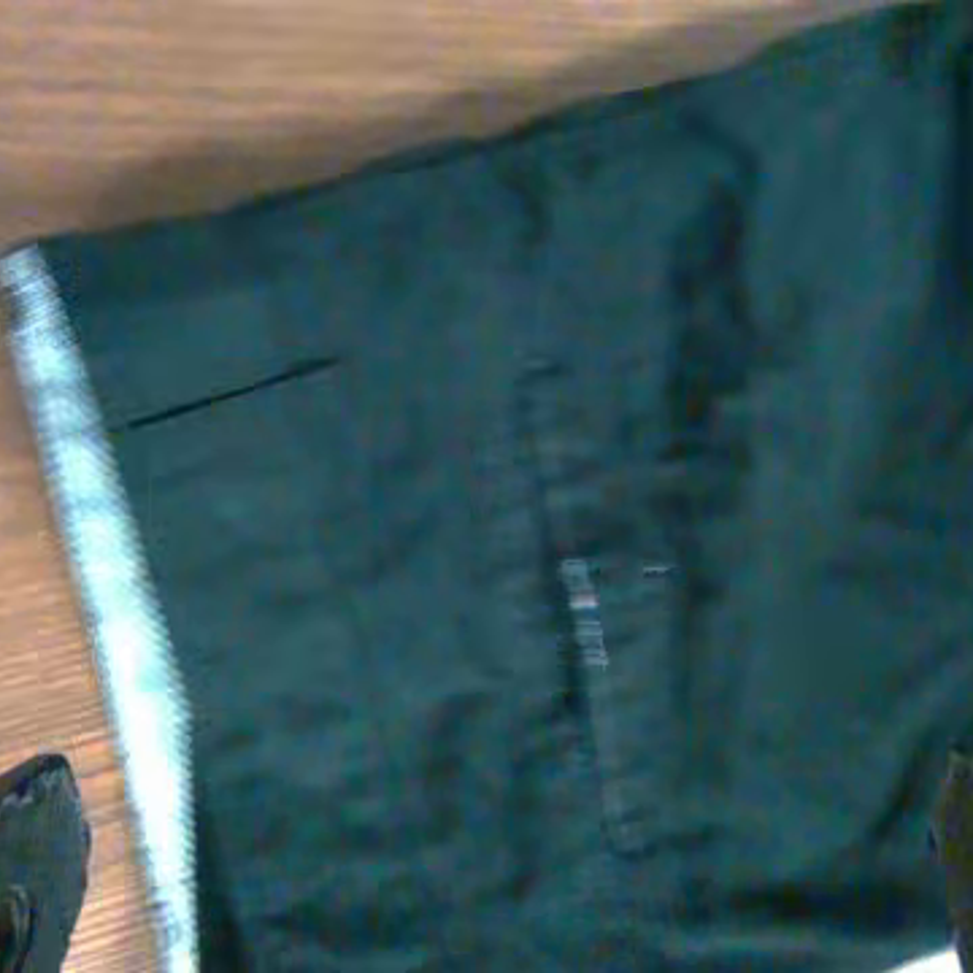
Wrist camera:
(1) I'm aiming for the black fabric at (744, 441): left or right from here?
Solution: Right.
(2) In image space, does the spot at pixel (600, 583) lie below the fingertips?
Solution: No.
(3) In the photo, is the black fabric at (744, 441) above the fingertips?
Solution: Yes.
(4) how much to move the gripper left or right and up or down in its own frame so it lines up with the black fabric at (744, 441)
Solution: Right 7.1 cm / down 3.5 cm.
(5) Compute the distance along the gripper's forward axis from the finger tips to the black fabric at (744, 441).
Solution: 18.0 cm.
